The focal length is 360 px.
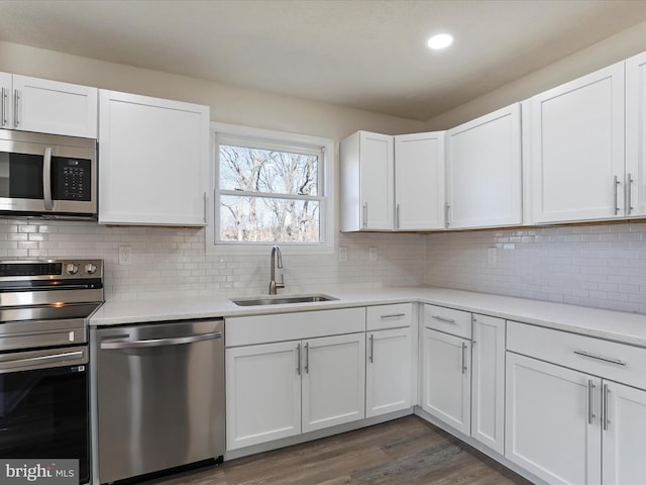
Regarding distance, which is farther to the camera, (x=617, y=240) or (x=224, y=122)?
(x=224, y=122)

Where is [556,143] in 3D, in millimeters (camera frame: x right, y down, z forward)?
(1340, -564, 2082)

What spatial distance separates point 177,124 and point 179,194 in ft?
1.44

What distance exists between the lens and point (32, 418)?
167cm

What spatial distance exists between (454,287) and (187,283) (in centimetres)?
224

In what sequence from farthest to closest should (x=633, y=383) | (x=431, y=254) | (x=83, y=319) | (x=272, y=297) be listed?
1. (x=431, y=254)
2. (x=272, y=297)
3. (x=83, y=319)
4. (x=633, y=383)

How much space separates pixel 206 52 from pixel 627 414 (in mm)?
2900

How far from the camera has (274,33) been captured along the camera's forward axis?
6.95 feet

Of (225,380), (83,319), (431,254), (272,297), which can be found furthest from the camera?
(431,254)

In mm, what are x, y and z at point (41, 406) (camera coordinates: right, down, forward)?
(-1308, 763, 1689)

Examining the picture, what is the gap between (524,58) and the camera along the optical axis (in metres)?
2.39

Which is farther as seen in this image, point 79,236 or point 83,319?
point 79,236

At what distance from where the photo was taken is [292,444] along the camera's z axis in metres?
2.32

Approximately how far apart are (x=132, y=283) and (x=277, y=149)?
151cm

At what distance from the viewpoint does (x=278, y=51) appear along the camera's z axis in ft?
7.56

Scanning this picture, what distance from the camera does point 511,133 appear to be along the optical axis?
2.34 metres

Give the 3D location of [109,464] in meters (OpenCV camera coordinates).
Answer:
(-1.09, 1.13, 1.86)

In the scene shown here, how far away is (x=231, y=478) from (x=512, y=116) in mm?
2730

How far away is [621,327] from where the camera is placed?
1.63 metres

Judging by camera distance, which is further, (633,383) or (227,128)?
(227,128)

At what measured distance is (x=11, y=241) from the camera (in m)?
2.19

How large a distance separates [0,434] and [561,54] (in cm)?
371

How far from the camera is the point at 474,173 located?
263 cm
